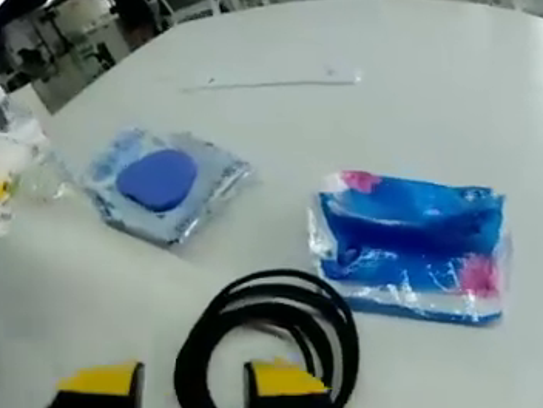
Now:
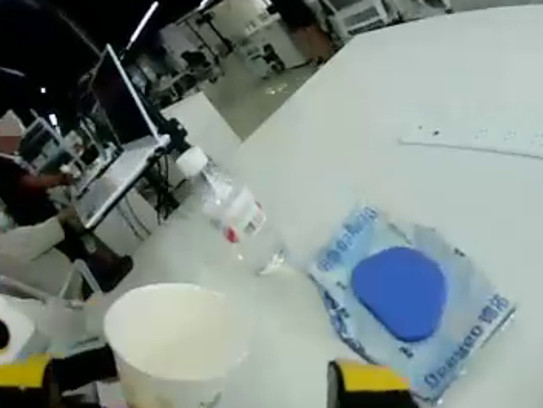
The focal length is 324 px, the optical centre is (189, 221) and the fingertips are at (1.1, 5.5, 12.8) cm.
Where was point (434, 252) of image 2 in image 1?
[187, 148]
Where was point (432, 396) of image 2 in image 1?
[179, 237]
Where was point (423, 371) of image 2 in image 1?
[173, 224]
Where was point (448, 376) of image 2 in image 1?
[193, 220]
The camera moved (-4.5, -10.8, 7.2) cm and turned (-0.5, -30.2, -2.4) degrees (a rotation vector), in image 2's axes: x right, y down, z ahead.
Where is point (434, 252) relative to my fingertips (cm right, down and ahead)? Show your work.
Match in image 1: (187, 148)
Lens distortion: too large to triangulate
Depth by eye ~ 23.1 cm
Right of the camera ~ 22.1 cm
Down from the camera ~ 2.8 cm
Offset = (right, down, depth) - fingertips = (22.1, 2.8, 23.1) - (1.1, 5.5, 12.8) = (21.0, -2.7, 10.3) cm
Between the fingers? no
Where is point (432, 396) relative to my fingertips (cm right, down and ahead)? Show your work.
Match in image 1: (179, 237)
Lens distortion: too large to triangulate
Depth by eye ~ 15.0 cm
Right of the camera ~ 16.6 cm
Down from the camera ~ 12.0 cm
Offset = (right, down, depth) - fingertips = (16.6, 12.0, 15.0) - (1.1, 5.5, 12.8) = (15.5, 6.5, 2.2) cm
Between the fingers? no
